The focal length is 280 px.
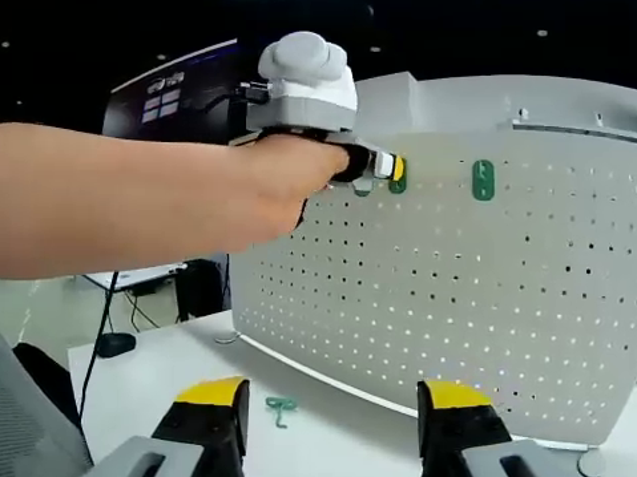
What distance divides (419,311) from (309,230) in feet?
0.655

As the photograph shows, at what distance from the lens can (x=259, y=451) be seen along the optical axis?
25.5 centimetres

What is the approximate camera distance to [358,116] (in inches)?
115.89

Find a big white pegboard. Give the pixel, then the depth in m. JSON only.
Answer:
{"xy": [468, 296], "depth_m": 0.276}

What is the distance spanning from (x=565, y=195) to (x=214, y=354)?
0.601 meters

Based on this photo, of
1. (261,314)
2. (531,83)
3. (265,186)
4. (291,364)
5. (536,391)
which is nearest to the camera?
(265,186)

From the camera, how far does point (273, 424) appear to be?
307mm

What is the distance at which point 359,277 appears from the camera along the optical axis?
14.56 inches

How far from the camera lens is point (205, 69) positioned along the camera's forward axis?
2.121 ft

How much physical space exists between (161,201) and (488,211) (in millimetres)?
291

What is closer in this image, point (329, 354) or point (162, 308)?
point (329, 354)

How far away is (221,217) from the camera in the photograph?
5.74 inches

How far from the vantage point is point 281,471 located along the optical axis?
0.740 ft

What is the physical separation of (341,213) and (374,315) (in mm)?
146

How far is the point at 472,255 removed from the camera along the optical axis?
10.72 inches

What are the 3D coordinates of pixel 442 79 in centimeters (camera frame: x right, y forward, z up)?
(131.0, 246.5, 173.9)

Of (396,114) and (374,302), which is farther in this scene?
(396,114)

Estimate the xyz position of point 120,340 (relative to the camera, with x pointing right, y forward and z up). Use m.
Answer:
(-0.402, 0.435, -0.200)

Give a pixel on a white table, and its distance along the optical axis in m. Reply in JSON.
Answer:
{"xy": [322, 455], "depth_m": 0.254}

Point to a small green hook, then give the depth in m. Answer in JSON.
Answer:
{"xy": [277, 408], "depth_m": 0.342}
